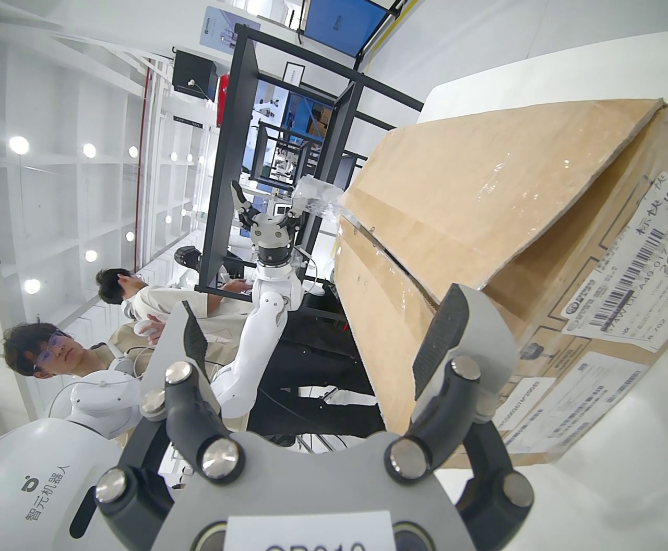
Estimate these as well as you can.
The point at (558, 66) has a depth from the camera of 27.4 cm.
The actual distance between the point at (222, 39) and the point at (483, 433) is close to 459.3 cm.
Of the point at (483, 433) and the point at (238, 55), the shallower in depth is the point at (483, 433).
